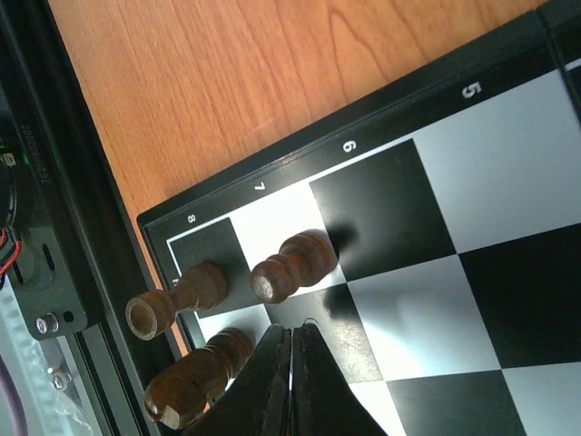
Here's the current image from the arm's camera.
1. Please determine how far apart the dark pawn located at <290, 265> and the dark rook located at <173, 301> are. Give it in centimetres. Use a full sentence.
The direct distance between the dark pawn located at <290, 265> and the dark rook located at <173, 301> works out to 4 cm.
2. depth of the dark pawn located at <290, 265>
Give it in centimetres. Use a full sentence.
The dark pawn located at <290, 265> appears at a camera distance of 9 cm.
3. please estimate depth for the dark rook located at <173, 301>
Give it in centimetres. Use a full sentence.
The camera is separated from the dark rook located at <173, 301> by 11 cm.
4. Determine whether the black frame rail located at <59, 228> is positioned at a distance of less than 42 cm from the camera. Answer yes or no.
Yes
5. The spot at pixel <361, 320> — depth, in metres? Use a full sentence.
Looking through the camera, the spot at pixel <361, 320> is about 0.11 m away.
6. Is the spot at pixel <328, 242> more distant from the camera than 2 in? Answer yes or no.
Yes
